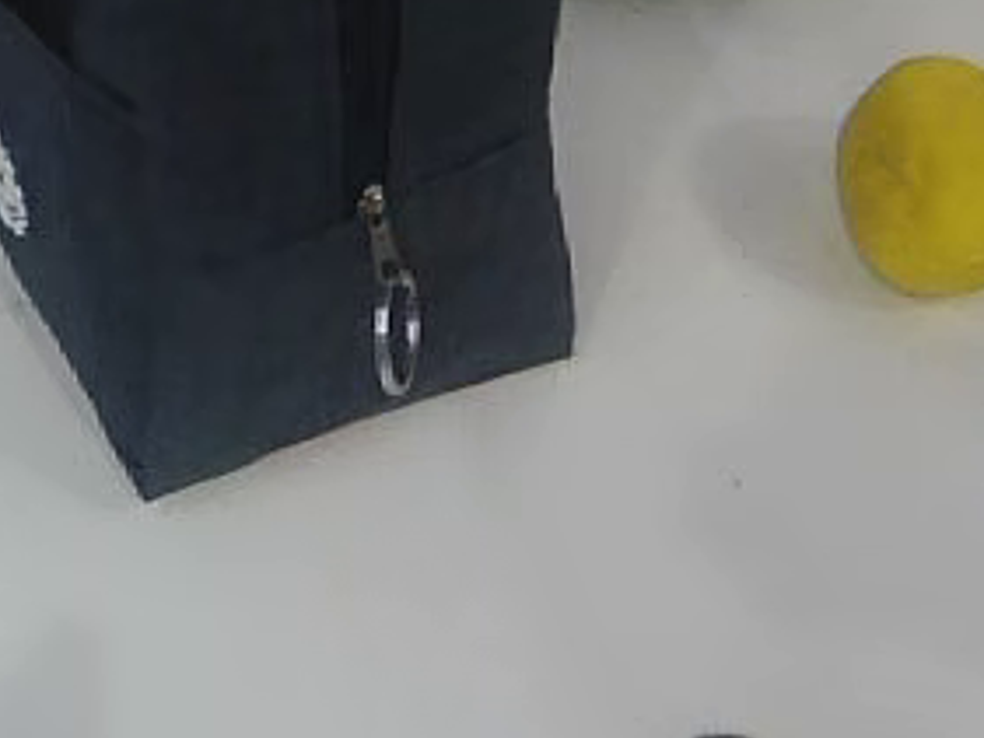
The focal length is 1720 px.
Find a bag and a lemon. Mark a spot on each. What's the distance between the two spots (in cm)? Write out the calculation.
Bag: pixel (197, 15), depth ~ 30.5 cm
Lemon: pixel (947, 173), depth ~ 42.6 cm
Difference in the image plane ~ 17.8 cm
Depth difference = 42.6 - 30.5 = 12.1 cm
Distance = sqrt(difference in the image plane**2 + depth difference**2) = sqrt(17.8**2 + 12.1**2) = 21.5 cm
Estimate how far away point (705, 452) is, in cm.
41.5
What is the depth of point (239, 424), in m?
0.391
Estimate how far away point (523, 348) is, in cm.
42.2
